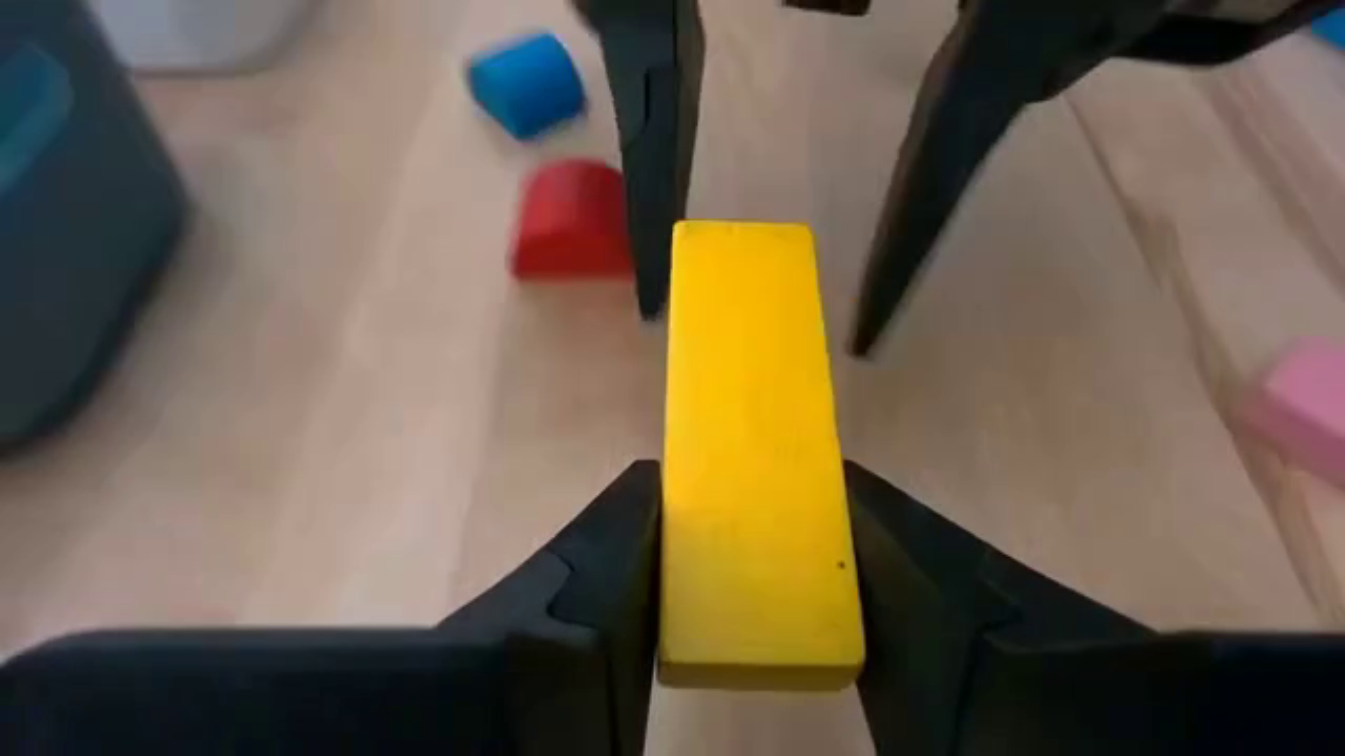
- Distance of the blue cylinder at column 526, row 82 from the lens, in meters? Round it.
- 0.23 m or so.
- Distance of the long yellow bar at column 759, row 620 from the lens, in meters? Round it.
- 0.08 m or so.
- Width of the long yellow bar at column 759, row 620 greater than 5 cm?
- No.
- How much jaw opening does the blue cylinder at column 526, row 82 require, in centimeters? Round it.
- Looks like 4 cm.
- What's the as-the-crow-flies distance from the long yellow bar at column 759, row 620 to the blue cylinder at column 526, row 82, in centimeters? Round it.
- Close to 21 cm.
